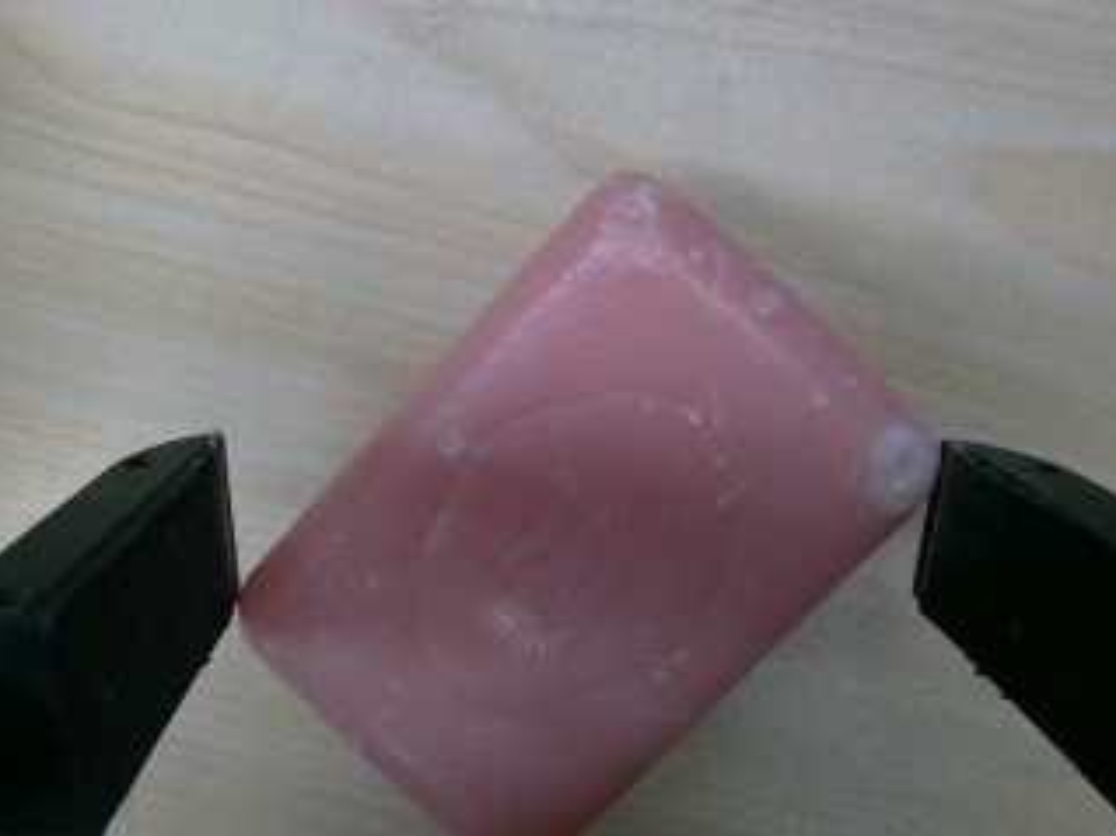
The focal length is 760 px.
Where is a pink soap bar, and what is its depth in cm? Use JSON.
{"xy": [648, 463], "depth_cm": 8.4}
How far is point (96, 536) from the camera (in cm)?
6.5
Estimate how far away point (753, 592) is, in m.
0.085
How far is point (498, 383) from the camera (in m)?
0.085
